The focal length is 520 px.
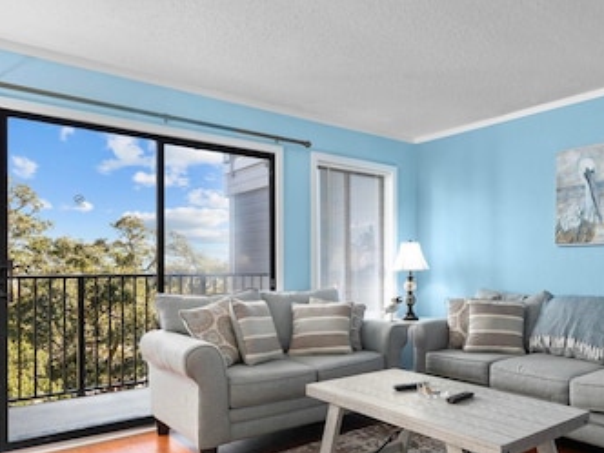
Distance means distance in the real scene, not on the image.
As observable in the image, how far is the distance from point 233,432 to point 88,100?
2207 millimetres

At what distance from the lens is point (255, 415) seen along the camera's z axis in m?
2.92

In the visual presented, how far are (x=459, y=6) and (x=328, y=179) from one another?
2.40 m

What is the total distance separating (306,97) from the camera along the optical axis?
160 inches

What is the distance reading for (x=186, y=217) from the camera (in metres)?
5.01

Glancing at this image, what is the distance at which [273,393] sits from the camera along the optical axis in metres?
2.96

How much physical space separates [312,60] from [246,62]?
0.41 metres

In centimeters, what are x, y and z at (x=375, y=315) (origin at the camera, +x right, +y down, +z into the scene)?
(73, 87, 500)

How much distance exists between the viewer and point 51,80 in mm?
3555

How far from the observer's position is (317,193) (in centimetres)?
450

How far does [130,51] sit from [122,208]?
1.89 meters

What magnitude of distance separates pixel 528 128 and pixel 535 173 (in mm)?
389

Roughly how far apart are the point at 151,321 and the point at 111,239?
2.65 ft

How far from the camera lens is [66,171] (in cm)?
489

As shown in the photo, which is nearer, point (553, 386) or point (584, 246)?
point (553, 386)

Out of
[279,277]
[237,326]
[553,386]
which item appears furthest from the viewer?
[279,277]

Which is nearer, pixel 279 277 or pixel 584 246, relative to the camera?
pixel 584 246

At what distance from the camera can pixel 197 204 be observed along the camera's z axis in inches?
202

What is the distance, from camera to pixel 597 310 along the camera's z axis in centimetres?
307

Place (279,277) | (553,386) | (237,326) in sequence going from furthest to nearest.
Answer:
(279,277), (237,326), (553,386)

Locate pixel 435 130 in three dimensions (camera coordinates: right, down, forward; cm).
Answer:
(127, -90, 484)

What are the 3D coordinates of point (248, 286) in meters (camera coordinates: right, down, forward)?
(-0.47, 0.59, 5.15)

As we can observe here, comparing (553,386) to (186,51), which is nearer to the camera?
(553,386)
